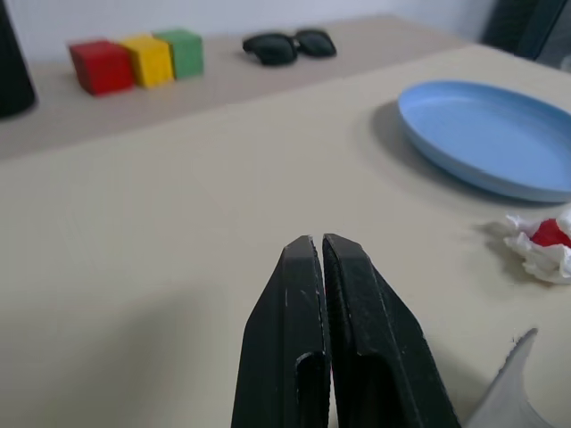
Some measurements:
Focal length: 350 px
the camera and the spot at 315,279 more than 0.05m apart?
Yep.

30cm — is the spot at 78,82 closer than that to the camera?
Nope.

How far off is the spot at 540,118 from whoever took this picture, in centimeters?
36.8cm.

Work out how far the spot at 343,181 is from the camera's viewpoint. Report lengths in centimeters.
27.6cm.

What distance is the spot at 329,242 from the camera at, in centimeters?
8.8cm.

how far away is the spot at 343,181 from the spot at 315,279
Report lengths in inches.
8.3in.

